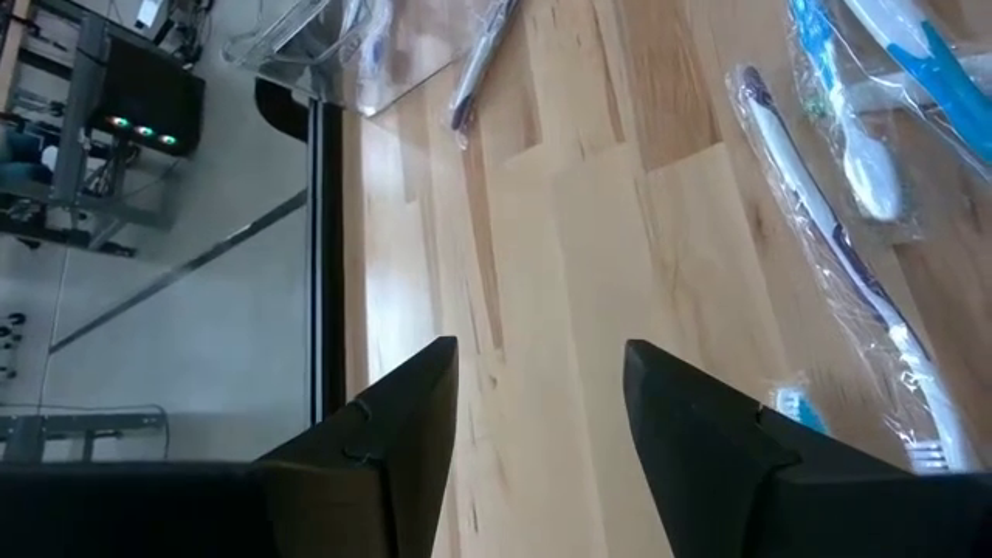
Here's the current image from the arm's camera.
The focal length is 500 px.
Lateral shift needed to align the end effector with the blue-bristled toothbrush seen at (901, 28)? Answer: 13.2 cm to the right.
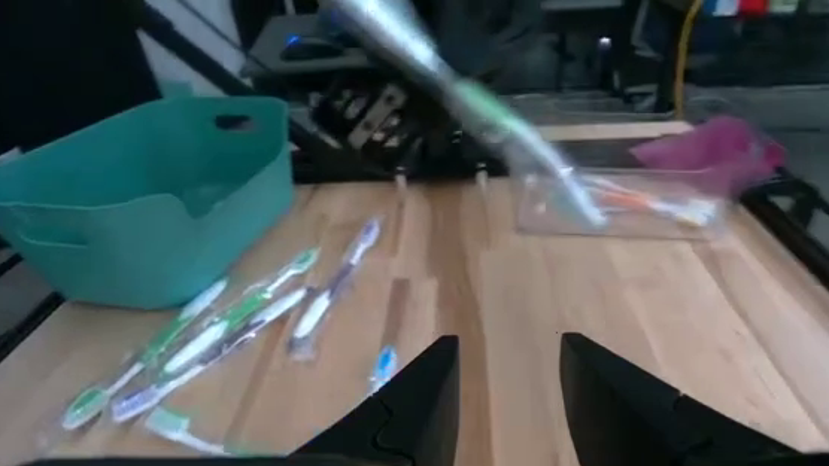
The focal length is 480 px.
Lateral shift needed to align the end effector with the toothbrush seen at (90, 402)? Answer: 28.4 cm to the left.
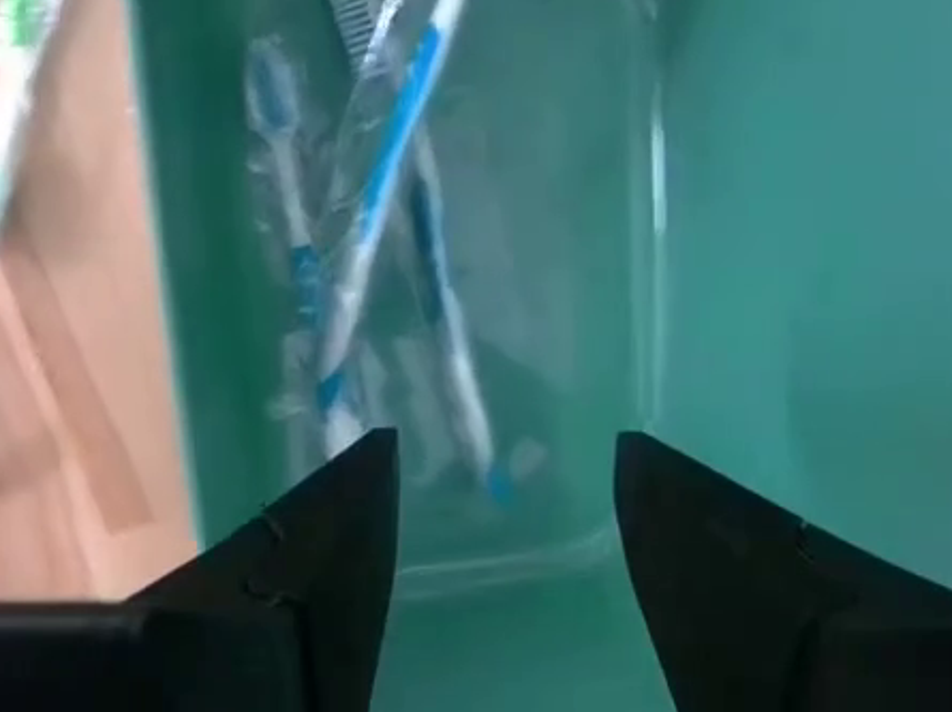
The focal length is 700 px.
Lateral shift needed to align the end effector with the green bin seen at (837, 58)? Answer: 10.1 cm to the right.
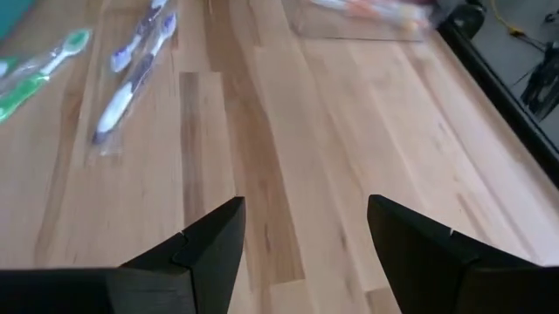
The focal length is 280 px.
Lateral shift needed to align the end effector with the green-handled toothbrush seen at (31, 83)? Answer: 24.7 cm to the left.
